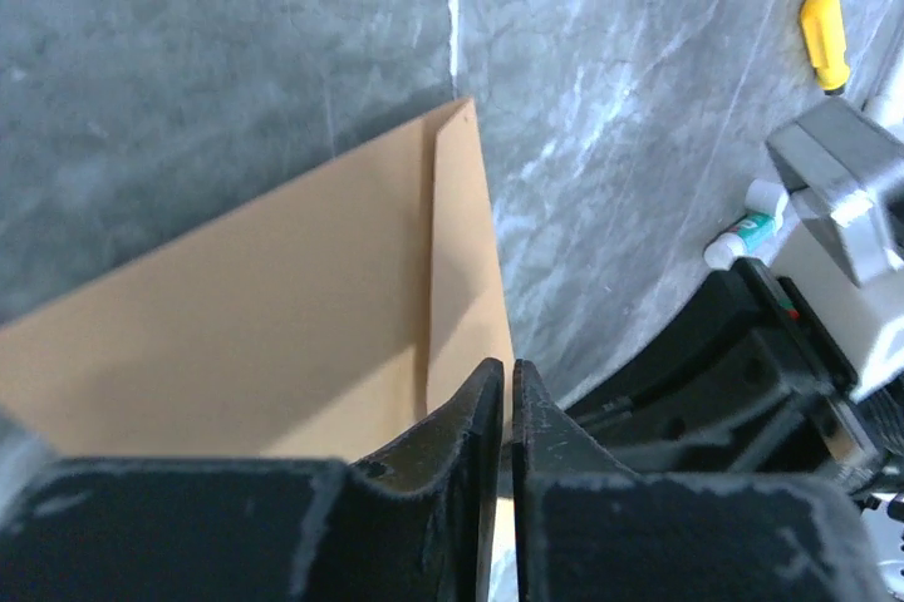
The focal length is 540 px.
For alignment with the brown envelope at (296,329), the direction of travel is left.
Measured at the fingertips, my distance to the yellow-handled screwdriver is 29 cm.
